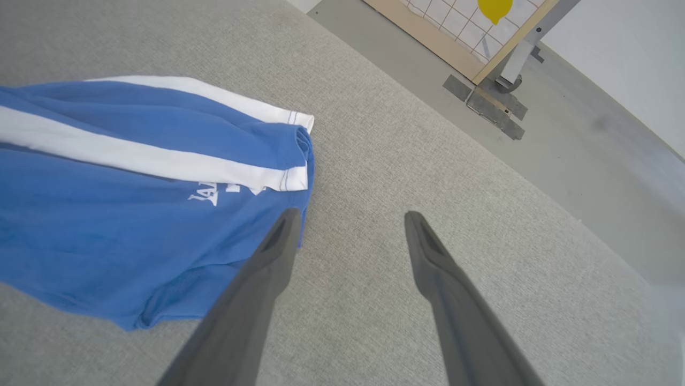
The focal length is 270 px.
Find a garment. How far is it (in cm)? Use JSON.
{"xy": [107, 214], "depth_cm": 15.0}
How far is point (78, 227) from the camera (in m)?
0.147
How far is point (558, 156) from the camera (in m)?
0.716
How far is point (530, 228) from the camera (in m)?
0.234
